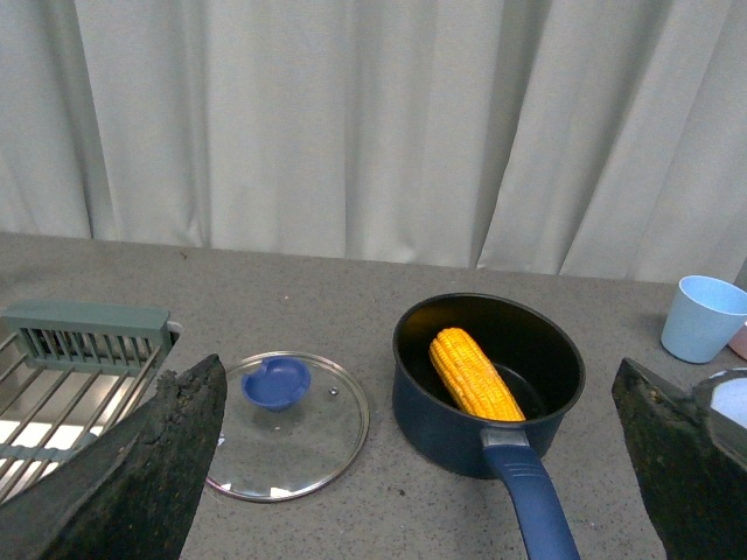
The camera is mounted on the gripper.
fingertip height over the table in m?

0.286

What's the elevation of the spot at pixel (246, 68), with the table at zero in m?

0.259

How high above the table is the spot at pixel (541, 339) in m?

0.070

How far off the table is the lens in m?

0.357

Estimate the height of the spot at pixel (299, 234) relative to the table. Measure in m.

0.038

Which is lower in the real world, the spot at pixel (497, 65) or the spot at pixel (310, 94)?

spot at pixel (310, 94)

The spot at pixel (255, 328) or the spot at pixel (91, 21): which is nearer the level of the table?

spot at pixel (255, 328)

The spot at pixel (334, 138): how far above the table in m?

0.183

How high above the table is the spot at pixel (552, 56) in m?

0.298

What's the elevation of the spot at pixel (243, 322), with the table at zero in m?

0.000

